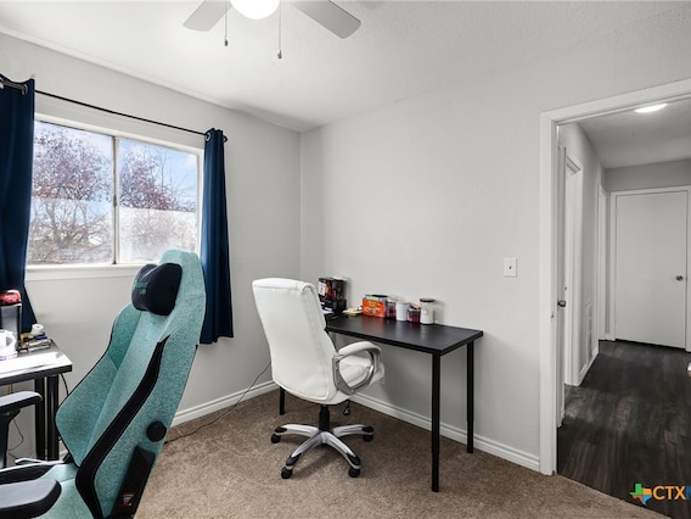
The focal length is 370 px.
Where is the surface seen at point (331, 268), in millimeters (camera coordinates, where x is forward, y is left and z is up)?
(3338, 126, -82)

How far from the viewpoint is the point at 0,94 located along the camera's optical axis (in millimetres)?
1892

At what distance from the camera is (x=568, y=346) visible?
11.0 ft

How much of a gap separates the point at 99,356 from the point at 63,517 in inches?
60.3

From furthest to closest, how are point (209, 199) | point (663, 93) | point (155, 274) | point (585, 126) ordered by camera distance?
point (585, 126), point (209, 199), point (663, 93), point (155, 274)

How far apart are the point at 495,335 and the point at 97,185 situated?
270cm

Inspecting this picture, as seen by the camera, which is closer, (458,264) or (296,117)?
(458,264)

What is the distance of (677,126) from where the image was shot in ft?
11.5

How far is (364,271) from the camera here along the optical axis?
309cm

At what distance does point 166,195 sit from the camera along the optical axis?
8.93 ft

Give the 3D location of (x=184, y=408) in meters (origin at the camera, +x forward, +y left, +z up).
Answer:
(2.73, 1.18, -1.09)

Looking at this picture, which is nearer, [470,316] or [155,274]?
[155,274]

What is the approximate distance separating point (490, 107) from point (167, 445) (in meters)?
3.00

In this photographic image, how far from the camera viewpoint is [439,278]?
8.63 feet

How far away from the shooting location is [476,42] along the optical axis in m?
2.02

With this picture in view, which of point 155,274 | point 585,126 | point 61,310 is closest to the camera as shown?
point 155,274

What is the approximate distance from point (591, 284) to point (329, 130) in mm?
3331

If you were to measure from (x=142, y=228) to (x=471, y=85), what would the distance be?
2.42 m

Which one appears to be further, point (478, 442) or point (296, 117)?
point (296, 117)

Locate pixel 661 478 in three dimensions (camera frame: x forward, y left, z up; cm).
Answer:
(209, -177, -122)

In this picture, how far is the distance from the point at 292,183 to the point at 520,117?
200 cm

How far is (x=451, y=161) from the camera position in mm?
2547

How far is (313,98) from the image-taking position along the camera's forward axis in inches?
109
